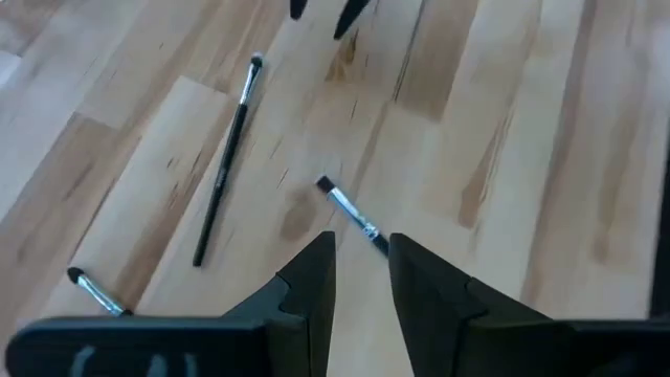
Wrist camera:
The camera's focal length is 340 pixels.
<question>Does the spot at pixel 276,260 lie beyond 3 inches of the camera? (yes/no)</question>
<answer>Yes.</answer>
<question>between the spot at pixel 219,138 and the spot at pixel 632,107 which is further from camera</question>
<answer>The spot at pixel 632,107.</answer>
<question>Compute the depth of the spot at pixel 330,136 in camera coordinates. Use inches. Round it.</question>
<answer>9 inches.</answer>
<question>Based on this photo, what's the distance between the spot at pixel 383,330 and the spot at pixel 219,138? Use inches. Round it.</question>
<answer>6 inches.</answer>
<question>Give me the depth of the spot at pixel 96,58. Use inches. Round it.</question>
<answer>9 inches.</answer>
<question>Please determine how far apart the spot at pixel 96,58 and the spot at pixel 276,260 are. Use inches. Round it.</question>
<answer>7 inches.</answer>
<question>depth from camera for the spot at pixel 383,330
Use inches. Round it.</question>
<answer>8 inches.</answer>
<question>I'd like the distance from the camera to the spot at pixel 159,273. Use inches. Round it.</question>
<answer>8 inches.</answer>
